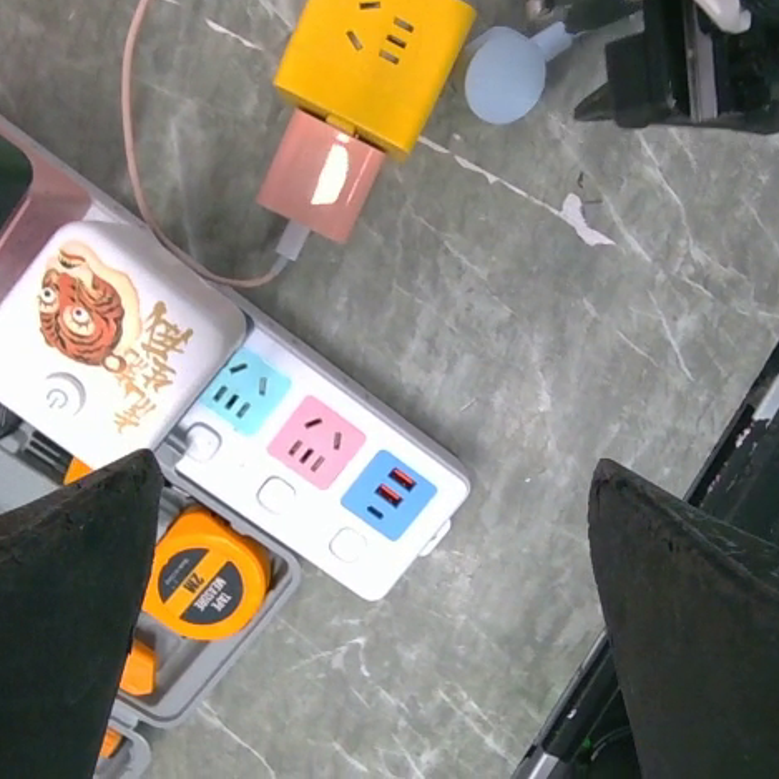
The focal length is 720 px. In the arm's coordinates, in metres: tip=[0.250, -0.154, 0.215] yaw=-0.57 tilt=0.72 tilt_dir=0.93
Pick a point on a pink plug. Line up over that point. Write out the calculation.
Pink plug: pixel (319, 173)
Where the gripper would land: (368, 348)
Offset right in the image: about -0.020 m
Offset up in the image: about 0.077 m
Image right, in the arm's axes = (cos(yaw), sin(yaw)) = (cos(-0.57), sin(-0.57)) = (0.842, -0.540)
Image up, in the arm's axes = (-sin(yaw), cos(yaw)) = (0.540, 0.842)
Move = offset right * image right + offset up * image up = -0.020 * (0.842, -0.540) + 0.077 * (0.540, 0.842) = (0.025, 0.076) m
Goal = tip + move = (0.250, -0.154) + (0.025, 0.076) = (0.275, -0.078) m
Distance to move = sqrt(0.025^2 + 0.076^2) = 0.080 m
Lined up to begin with (within 0.02 m)? 0.080 >= 0.02, so no
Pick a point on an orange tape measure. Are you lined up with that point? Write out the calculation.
Orange tape measure: pixel (208, 588)
Where the gripper would land: (368, 348)
Offset right in the image: about -0.077 m
Offset up in the image: about -0.112 m
Image right, in the arm's axes = (cos(yaw), sin(yaw)) = (cos(-0.57), sin(-0.57)) = (0.842, -0.540)
Image up, in the arm's axes = (-sin(yaw), cos(yaw)) = (0.540, 0.842)
Move = offset right * image right + offset up * image up = -0.077 * (0.842, -0.540) + (-0.112) * (0.540, 0.842) = (-0.125, -0.053) m
Goal = tip + move = (0.250, -0.154) + (-0.125, -0.053) = (0.125, -0.207) m
Distance to move = sqrt((-0.125)^2 + (-0.053)^2) = 0.136 m
Lined up (within 0.02 m)? 0.136 >= 0.02, so no
